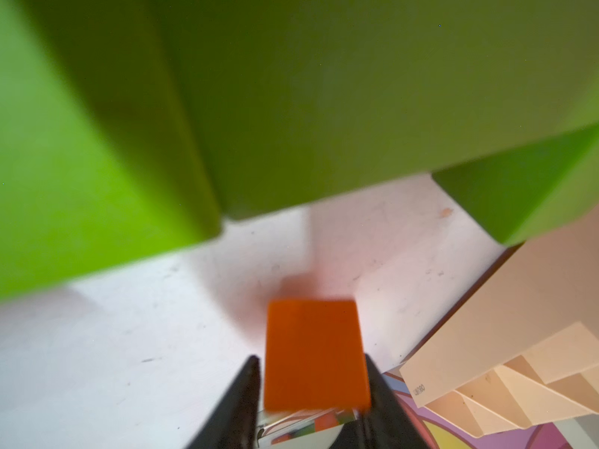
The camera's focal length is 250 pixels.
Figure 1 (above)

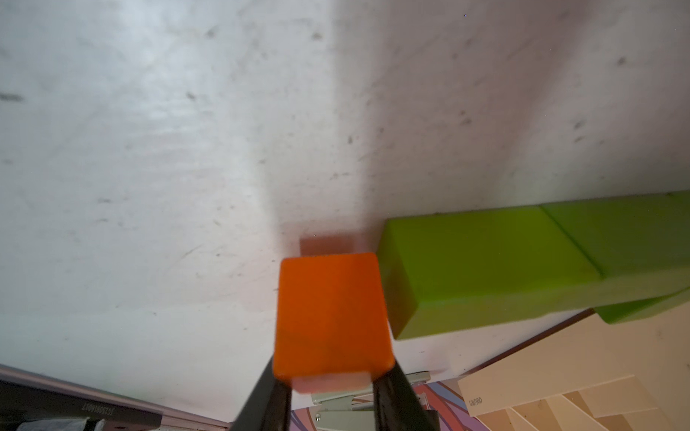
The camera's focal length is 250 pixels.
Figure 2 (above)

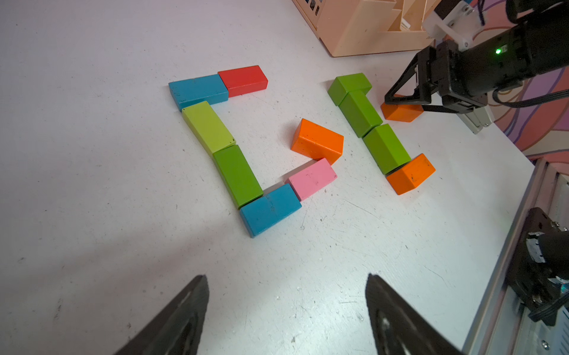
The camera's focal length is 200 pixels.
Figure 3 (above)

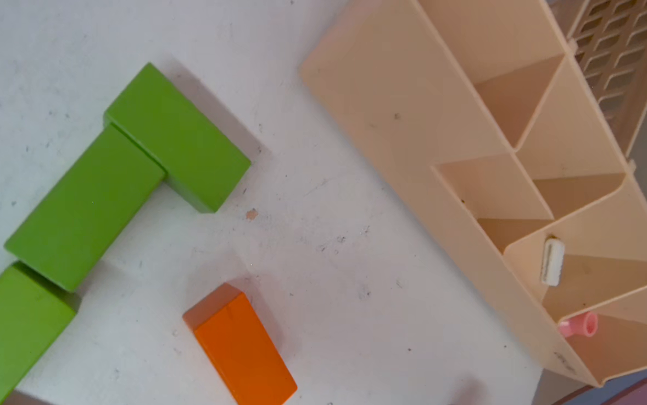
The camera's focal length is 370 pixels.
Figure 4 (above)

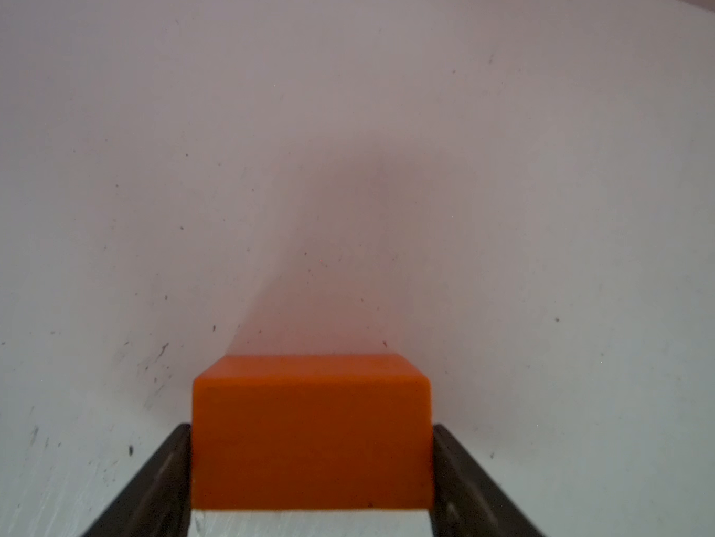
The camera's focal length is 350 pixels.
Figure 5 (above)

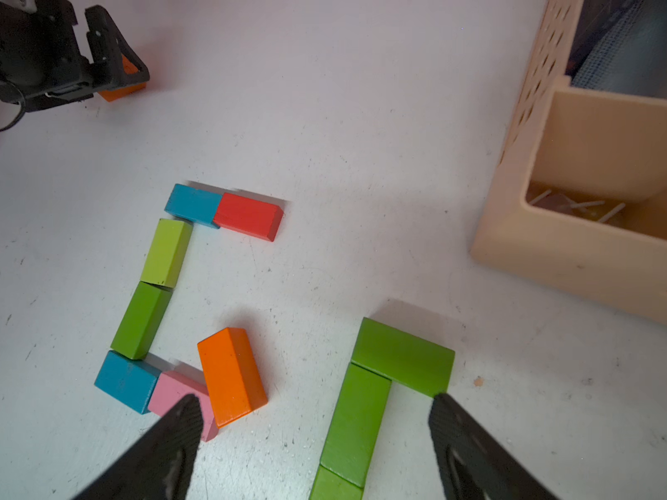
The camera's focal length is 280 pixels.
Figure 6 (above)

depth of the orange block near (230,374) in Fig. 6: 202 millimeters
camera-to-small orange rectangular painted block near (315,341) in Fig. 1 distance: 81 millimeters
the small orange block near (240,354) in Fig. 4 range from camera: 173 millimeters
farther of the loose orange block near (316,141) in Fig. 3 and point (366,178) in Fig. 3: point (366,178) in Fig. 3
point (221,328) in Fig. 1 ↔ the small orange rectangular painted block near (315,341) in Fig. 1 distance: 45 millimeters
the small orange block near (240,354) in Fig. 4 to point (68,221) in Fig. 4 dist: 94 millimeters
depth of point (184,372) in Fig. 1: 123 millimeters
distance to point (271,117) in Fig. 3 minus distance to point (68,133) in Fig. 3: 83 millimeters
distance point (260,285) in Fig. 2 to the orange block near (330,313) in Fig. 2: 48 millimeters
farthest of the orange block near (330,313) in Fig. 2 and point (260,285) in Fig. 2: point (260,285) in Fig. 2
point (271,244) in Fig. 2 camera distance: 88 millimeters
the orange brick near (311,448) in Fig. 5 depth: 87 millimeters
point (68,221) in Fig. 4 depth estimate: 136 millimeters
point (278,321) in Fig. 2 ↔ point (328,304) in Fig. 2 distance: 15 millimeters
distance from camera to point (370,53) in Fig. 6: 298 millimeters
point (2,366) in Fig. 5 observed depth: 103 millimeters
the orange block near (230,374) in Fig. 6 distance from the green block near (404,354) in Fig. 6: 124 millimeters
